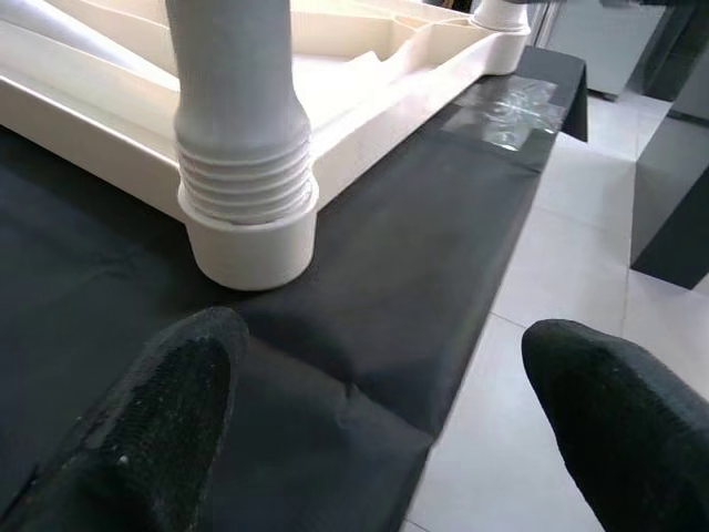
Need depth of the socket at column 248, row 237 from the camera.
around 168mm
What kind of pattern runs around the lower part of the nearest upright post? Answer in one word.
Rings
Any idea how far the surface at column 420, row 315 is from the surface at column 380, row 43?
around 315mm
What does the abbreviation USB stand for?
Universal Serial Bus
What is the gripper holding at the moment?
Nothing, it looks empty
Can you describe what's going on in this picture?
An off-white plastic frame with pale upright posts fitted into its corners rests on a surface covered in black sheeting. Two dark, fabric-textured gripper fingers reach in from the bottom of the view. Beyond the edge of the surface is a light tiled floor.
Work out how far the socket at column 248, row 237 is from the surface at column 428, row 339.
around 80mm
